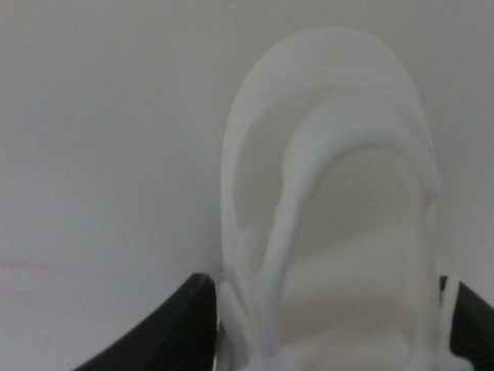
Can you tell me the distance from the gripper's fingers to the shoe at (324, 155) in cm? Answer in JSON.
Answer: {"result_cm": 4.0}
